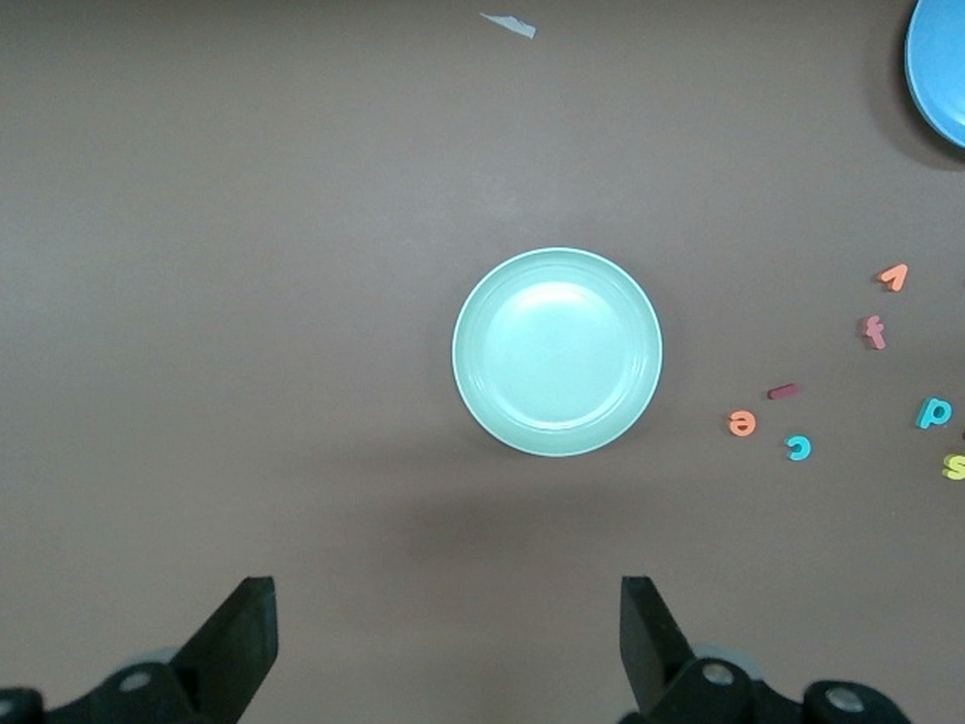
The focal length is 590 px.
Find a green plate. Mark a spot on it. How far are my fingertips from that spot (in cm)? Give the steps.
Where the fingertips would meet: at (450, 589), depth ~ 16.4 cm
Green plate: at (558, 347), depth ~ 56.8 cm
Ahead = object depth - fingertip depth = 56.8 - 16.4 = 40.4 cm
Right of the fingertips ~ 8.0 cm
Down from the fingertips ~ -8.3 cm
Straight-line distance = sqrt(ahead**2 + right**2 + down**2) = sqrt(40.4**2 + 8.0**2 + (-8.3)**2) = 42.0 cm
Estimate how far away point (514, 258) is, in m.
0.54
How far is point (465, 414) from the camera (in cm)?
58.4
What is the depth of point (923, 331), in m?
0.56
